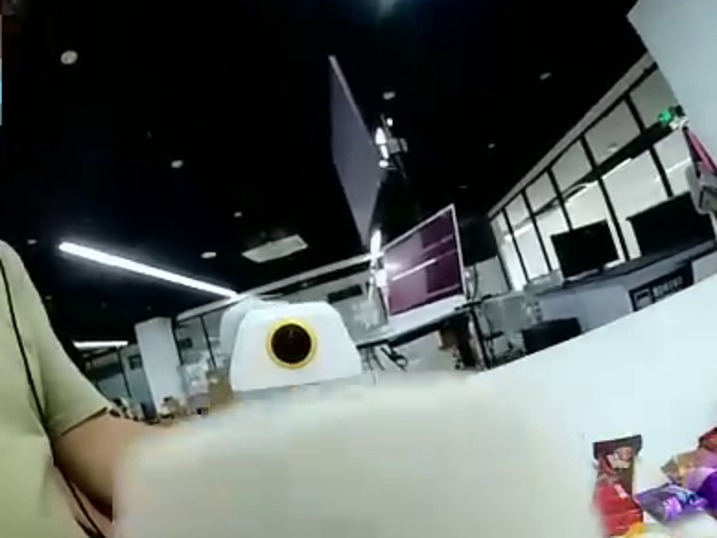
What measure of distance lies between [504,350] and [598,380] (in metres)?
3.975

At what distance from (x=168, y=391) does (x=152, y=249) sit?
5.828 ft

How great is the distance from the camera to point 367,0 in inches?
76.19

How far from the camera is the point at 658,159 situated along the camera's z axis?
9.204ft

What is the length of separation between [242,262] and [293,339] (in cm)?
470.0

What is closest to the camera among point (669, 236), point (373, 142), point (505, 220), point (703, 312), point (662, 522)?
point (662, 522)

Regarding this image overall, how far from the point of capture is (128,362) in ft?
14.288

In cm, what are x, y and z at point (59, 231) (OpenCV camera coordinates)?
(-295.8, -44.9, 301.2)

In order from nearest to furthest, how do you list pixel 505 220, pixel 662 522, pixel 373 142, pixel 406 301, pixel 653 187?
pixel 662 522 → pixel 373 142 → pixel 406 301 → pixel 653 187 → pixel 505 220

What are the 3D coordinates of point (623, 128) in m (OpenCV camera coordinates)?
(2.713, -1.535, 3.154)

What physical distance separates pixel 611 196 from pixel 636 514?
456.3cm

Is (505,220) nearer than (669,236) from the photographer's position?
No

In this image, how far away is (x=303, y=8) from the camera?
1.875 metres

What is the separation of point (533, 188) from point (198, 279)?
15.119ft

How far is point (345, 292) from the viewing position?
4.511 m

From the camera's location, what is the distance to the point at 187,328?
4.417 meters

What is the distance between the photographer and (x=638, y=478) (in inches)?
6.73

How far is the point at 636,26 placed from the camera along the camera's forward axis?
1914 mm

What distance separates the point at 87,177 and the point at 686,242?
4.612 m

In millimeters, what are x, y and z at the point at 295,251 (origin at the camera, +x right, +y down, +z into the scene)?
(-756, -216, 4663)

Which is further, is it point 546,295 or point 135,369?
point 135,369

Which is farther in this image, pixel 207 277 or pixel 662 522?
pixel 207 277

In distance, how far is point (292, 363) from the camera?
20.9 centimetres
